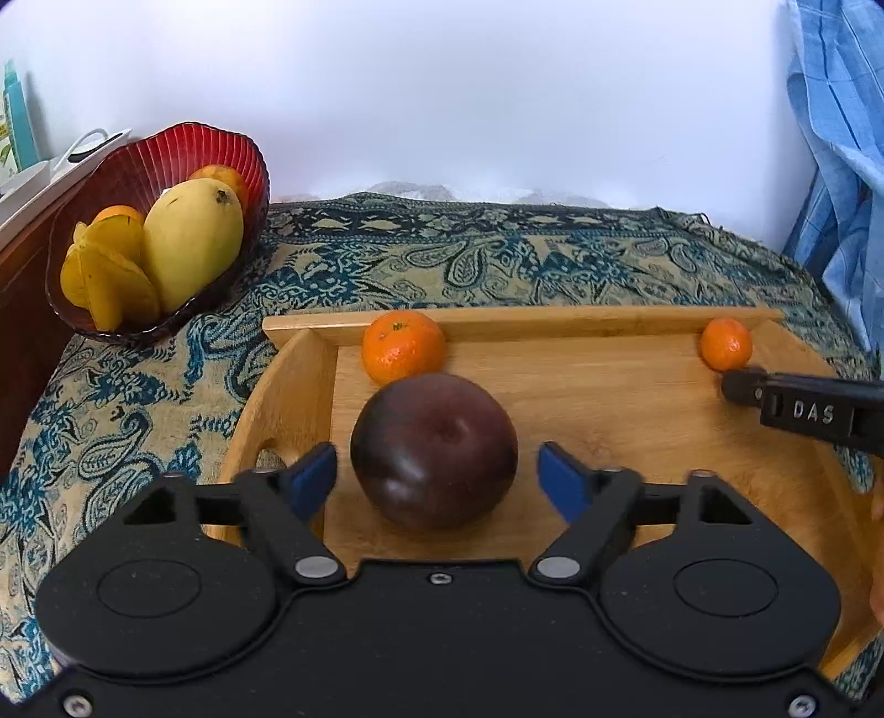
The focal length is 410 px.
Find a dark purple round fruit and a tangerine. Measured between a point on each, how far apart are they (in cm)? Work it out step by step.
Dark purple round fruit: pixel (435, 450), depth ≈ 13.8 cm
Tangerine: pixel (404, 347), depth ≈ 19.2 cm
Offset in the image plane ≈ 3.9 cm
Depth offset = 19.2 − 13.8 = 5.4 cm
Distance = √(offset in the image plane² + depth offset²) = √(3.9² + 5.4²) = 6.7 cm
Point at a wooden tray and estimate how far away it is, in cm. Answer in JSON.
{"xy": [608, 409], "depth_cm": 20.5}
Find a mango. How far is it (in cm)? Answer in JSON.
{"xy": [194, 243], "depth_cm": 22.9}
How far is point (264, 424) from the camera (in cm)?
16.2
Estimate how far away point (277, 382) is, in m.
0.18
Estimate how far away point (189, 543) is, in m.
0.06
